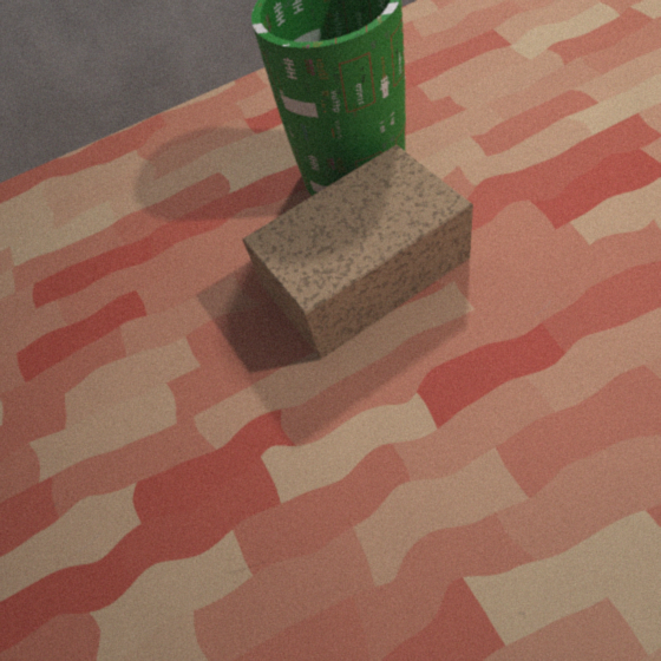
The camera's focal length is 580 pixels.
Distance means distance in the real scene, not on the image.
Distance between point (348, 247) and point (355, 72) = 8 cm
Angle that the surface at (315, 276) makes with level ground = 0 degrees
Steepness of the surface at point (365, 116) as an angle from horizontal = 88 degrees
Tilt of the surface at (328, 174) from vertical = 4 degrees
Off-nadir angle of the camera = 34 degrees
